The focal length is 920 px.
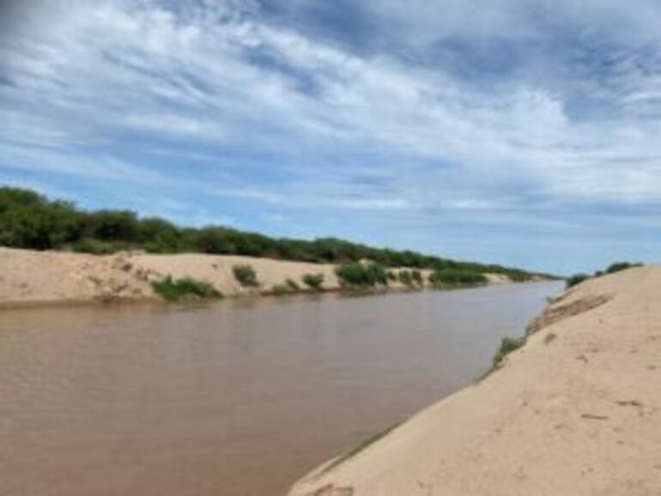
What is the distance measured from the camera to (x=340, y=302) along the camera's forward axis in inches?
1657

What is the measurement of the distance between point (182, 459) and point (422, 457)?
13.8 feet

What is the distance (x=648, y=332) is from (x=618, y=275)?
545 inches

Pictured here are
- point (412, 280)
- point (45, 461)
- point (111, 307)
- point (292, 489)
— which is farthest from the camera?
point (412, 280)

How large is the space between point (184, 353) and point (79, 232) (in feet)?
103

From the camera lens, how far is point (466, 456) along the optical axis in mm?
6188

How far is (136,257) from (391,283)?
27254 mm

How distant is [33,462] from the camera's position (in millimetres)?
9742

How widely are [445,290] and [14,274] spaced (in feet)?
130

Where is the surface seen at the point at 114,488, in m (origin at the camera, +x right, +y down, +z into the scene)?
(-2.07, 2.30, 8.80)

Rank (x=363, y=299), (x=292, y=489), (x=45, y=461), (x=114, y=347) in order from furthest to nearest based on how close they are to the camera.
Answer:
(x=363, y=299), (x=114, y=347), (x=45, y=461), (x=292, y=489)

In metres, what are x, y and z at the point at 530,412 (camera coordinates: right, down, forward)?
(1.46, 1.20, 6.73)

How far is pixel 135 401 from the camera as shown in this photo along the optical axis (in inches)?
538

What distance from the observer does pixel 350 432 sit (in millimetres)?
11680

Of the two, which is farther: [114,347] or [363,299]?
[363,299]

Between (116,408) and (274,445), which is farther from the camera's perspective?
(116,408)

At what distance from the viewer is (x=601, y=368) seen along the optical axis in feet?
25.4

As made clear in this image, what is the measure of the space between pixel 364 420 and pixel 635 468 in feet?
23.5

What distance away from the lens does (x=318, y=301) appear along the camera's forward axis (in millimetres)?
42250

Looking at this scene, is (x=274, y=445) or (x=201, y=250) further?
(x=201, y=250)

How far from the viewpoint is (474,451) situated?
623 cm

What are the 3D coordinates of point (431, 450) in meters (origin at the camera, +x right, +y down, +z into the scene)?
(0.72, 1.45, 6.57)

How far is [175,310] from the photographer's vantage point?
107 feet
